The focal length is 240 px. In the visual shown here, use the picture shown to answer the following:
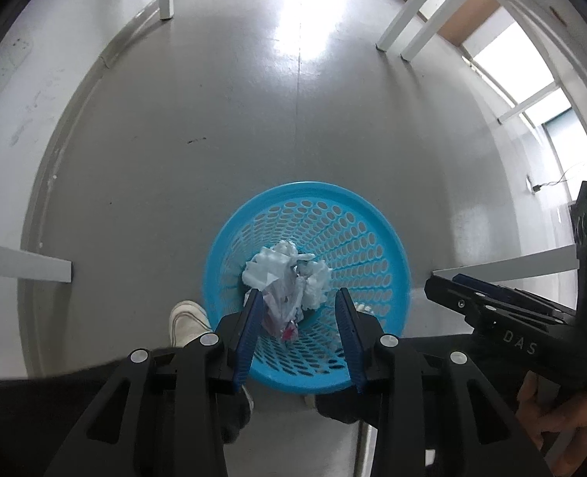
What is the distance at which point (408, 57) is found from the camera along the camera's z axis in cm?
83.7

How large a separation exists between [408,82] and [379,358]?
3.639ft

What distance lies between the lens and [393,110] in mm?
694

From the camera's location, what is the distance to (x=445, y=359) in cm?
6.6

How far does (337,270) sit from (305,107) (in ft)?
1.467

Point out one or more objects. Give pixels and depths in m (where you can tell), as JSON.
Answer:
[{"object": "white shoe", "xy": [186, 321], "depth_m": 0.367}, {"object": "clear wrapper", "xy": [285, 276]}, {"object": "round blue perforated basket", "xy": [357, 222]}]

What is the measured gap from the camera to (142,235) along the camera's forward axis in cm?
41.1

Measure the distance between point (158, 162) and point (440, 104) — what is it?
44.61 inches

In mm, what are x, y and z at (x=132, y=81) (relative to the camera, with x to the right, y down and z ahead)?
(-469, -458, 473)

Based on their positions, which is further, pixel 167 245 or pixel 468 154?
pixel 468 154

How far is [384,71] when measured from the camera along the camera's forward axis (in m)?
0.755

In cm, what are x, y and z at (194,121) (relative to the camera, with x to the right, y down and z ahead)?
(-23.6, -27.9, 49.1)

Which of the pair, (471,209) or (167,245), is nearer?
(167,245)

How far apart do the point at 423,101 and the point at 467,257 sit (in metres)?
0.650

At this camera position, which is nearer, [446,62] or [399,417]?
[399,417]

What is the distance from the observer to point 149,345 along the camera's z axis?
367 millimetres

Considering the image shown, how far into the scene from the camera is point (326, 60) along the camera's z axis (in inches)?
26.34

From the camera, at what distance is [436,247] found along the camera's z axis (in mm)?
605
